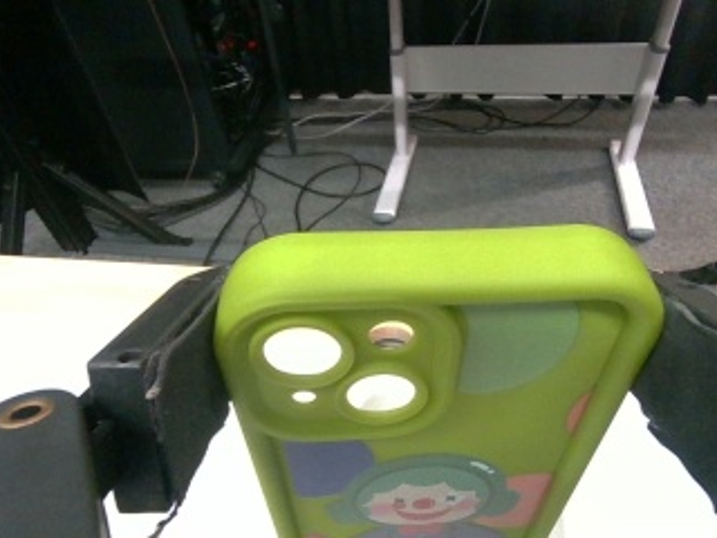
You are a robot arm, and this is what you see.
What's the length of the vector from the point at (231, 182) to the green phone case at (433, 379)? Approx. 1.74 metres
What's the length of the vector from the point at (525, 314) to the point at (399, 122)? Approx. 1.66 metres
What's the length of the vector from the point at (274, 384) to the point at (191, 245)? Approx. 1.55 metres
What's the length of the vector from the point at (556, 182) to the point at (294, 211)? Approx. 0.88 metres
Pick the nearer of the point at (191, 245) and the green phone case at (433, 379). The green phone case at (433, 379)
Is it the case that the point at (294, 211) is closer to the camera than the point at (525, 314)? No
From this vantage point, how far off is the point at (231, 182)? Approx. 1.73 metres
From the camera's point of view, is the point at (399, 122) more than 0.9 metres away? Yes
